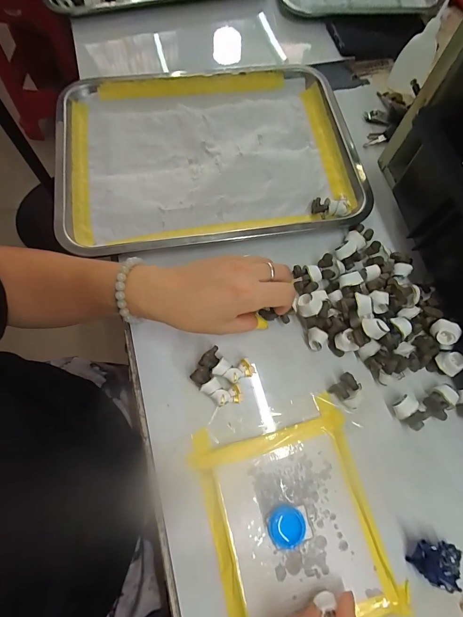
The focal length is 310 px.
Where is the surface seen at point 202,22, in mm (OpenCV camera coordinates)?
(-50, -490, 534)

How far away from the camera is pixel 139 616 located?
34.2 centimetres

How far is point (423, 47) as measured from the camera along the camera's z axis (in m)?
0.417

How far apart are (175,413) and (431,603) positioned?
25.7 centimetres

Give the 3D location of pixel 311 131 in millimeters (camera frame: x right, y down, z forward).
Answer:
(104, -229, 405)

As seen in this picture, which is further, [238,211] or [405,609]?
[238,211]

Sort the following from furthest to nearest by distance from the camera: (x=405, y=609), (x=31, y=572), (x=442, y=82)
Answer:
1. (x=31, y=572)
2. (x=442, y=82)
3. (x=405, y=609)

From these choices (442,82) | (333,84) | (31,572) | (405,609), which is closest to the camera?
(405,609)

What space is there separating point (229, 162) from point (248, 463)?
1.073ft

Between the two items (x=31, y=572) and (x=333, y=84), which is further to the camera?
(x=333, y=84)

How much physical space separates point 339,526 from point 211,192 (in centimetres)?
35.1

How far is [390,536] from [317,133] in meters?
0.444

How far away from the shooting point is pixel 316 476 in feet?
0.892

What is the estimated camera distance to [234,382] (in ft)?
0.931

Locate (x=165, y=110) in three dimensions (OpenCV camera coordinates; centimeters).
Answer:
(-8.7, -26.0, 40.9)

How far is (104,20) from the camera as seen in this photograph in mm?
500

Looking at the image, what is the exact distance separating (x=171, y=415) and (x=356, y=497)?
0.177 meters

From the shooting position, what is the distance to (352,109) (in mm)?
432

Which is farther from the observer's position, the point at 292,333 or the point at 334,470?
the point at 292,333

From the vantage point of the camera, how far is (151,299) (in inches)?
9.90

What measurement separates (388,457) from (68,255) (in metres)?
0.359

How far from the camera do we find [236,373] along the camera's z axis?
11.17 inches

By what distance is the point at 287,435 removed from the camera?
28.3 cm
